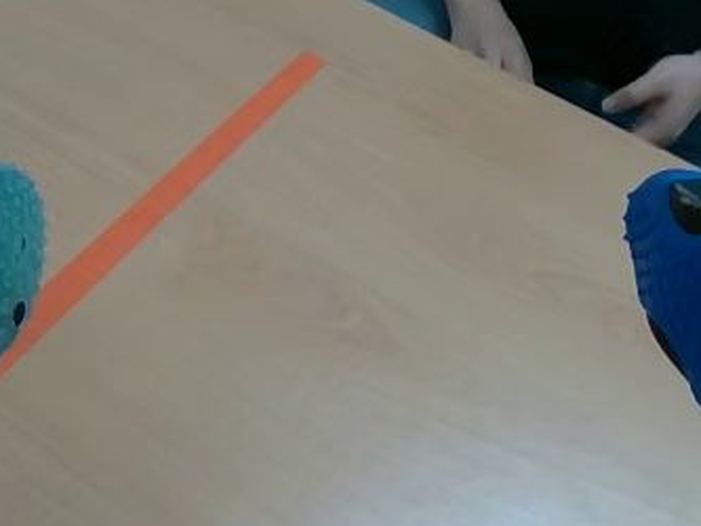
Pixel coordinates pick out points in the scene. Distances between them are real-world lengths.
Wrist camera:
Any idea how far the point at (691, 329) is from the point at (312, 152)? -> It comes to 0.443 m.
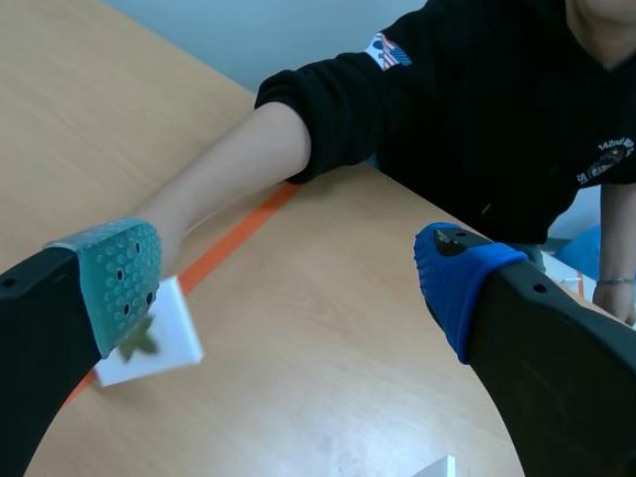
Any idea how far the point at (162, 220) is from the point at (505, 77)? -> It comes to 0.446 m.
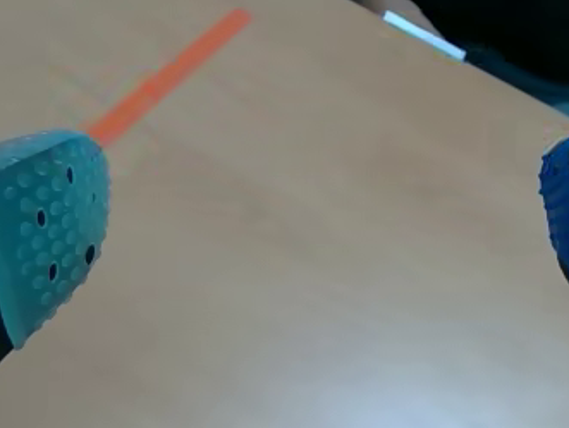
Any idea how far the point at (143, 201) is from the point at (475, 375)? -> It comes to 0.247 m.
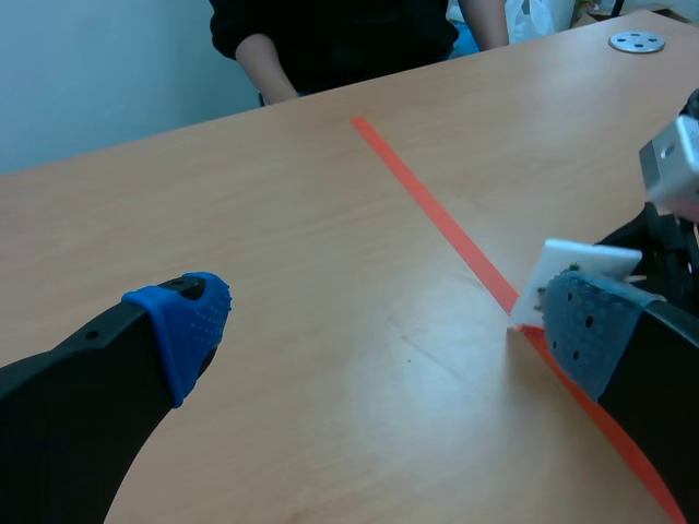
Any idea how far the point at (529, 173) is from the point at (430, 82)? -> It comes to 0.239 m.
